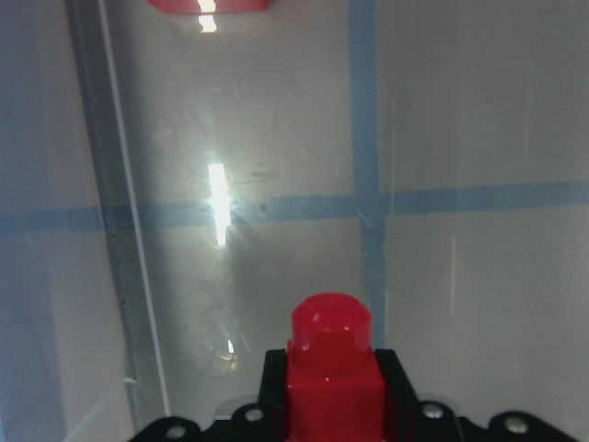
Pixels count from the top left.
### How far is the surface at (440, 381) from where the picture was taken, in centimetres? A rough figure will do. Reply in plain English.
The surface at (440, 381) has a depth from the camera of 14 cm.

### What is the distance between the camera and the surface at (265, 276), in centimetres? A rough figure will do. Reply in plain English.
The estimated depth of the surface at (265, 276) from the camera is 18 cm.

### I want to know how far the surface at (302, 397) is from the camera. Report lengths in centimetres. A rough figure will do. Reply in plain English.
The distance from the camera to the surface at (302, 397) is 12 cm.

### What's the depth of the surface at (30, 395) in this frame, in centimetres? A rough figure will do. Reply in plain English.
In this image, the depth of the surface at (30, 395) is roughly 14 cm.

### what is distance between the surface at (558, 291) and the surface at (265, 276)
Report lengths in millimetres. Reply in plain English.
In the real scene, the surface at (558, 291) and the surface at (265, 276) are separated by 124 mm, point to point.

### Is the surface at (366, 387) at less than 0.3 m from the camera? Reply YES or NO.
YES

